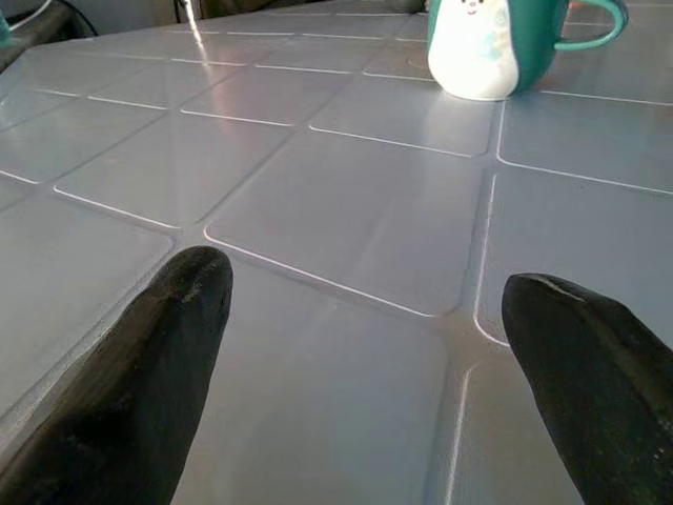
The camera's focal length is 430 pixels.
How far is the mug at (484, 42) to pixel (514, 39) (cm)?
1.6 cm or so.
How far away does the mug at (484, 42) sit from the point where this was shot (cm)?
Somewhere near 23.2 cm.
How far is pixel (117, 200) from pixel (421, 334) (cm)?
15.2 cm or so.
